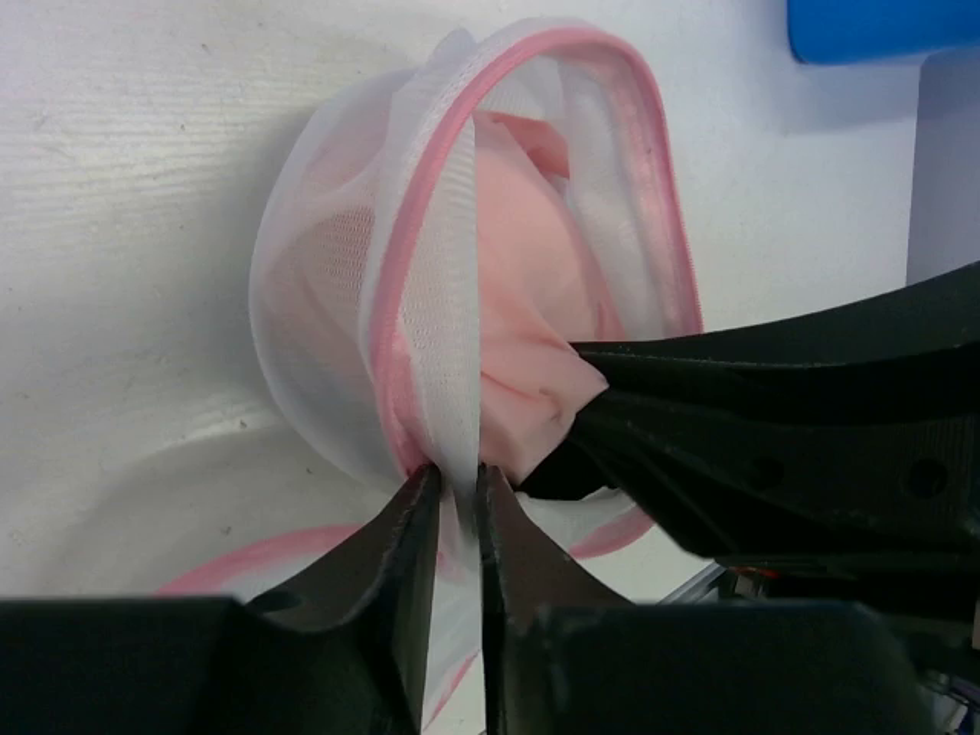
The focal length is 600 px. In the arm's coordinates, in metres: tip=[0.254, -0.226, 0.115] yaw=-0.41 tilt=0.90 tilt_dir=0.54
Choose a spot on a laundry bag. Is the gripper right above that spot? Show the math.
Laundry bag: at (470, 218)
Going straight down, the gripper lands at: (466, 470)
Error right in the picture ≈ -0.006 m
Error up in the picture ≈ 0.059 m
Picture right, in the arm's axes = (cos(yaw), sin(yaw)) = (cos(-0.41), sin(-0.41)) = (0.917, -0.399)
Picture up, in the arm's axes = (-sin(yaw), cos(yaw)) = (0.399, 0.917)
Move = error right × picture right + error up × picture up = -0.006 × (0.917, -0.399) + 0.059 × (0.399, 0.917) = (0.018, 0.056) m
Target = tip + move = (0.254, -0.226) + (0.018, 0.056) = (0.272, -0.170) m
Distance to move = √(0.018² + 0.056²) = 0.059 m
Lined up (within 0.02 m)? 0.059 ≥ 0.02, so no
